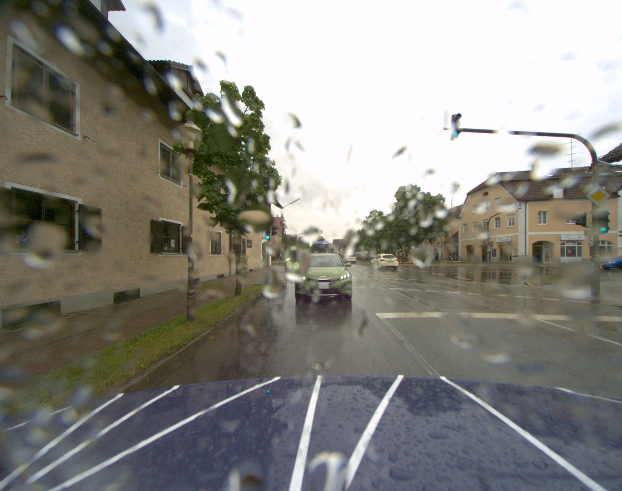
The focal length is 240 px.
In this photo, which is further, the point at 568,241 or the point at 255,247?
the point at 568,241

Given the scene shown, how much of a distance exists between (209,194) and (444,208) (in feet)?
131

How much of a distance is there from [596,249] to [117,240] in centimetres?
5104

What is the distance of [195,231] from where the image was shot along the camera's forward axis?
449 inches

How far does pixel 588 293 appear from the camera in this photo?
9022mm

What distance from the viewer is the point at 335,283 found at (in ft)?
23.1

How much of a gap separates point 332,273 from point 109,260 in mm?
6393

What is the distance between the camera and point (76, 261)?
617cm

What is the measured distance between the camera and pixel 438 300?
26.5ft

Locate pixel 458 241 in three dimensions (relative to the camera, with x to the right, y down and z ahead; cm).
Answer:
(2677, -75, 4219)

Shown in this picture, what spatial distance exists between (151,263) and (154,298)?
1.24 meters

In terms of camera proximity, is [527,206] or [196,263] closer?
[196,263]

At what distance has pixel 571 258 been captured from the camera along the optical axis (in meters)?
27.7

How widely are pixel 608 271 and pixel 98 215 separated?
34.7 metres

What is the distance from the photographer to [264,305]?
7715 mm

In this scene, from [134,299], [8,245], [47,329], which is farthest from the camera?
[134,299]

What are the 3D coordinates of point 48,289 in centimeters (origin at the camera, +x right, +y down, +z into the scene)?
(-585, 101, 557)

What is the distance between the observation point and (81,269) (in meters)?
6.26

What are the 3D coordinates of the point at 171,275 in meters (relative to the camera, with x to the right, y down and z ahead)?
(-5.48, 1.20, 9.68)

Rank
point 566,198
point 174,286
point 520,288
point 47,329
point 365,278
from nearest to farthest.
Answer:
point 47,329 → point 174,286 → point 520,288 → point 365,278 → point 566,198

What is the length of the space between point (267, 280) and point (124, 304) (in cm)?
709

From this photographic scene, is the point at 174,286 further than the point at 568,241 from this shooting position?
No

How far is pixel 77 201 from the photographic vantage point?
6266mm
